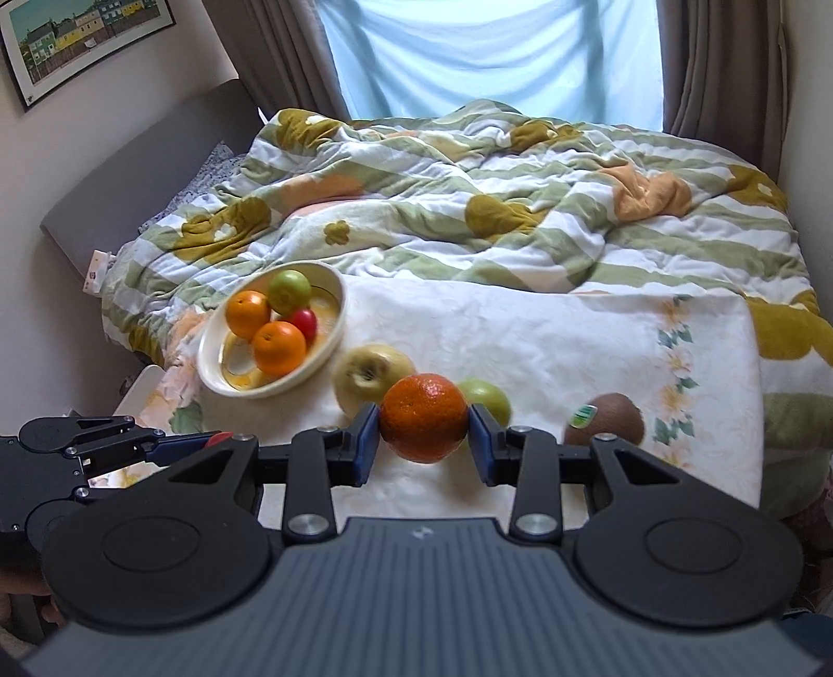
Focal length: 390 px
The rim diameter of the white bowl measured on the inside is 19 cm.
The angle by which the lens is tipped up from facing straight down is 43 degrees.
